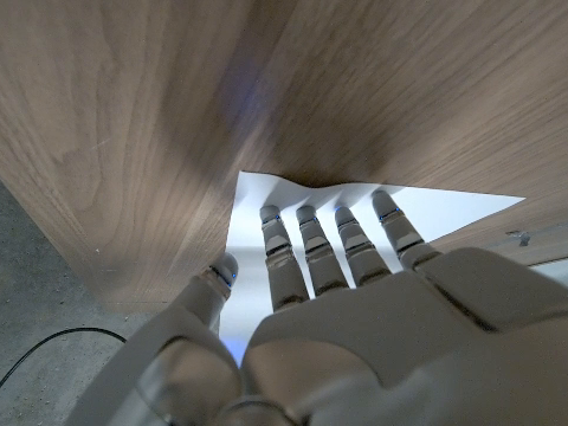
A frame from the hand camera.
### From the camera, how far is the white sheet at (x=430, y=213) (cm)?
Seen from the camera, the white sheet at (x=430, y=213) lies at a depth of 15.0 cm.

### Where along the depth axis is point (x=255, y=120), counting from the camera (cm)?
From the lens, point (x=255, y=120) is about 8.9 cm away.

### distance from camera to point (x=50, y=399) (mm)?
From the viewpoint of this photo, point (x=50, y=399) is 623 mm away.

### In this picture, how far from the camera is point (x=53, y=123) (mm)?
Measured from the camera, point (x=53, y=123) is 89 mm away.

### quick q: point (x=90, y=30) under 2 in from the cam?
no

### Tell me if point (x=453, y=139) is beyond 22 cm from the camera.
no

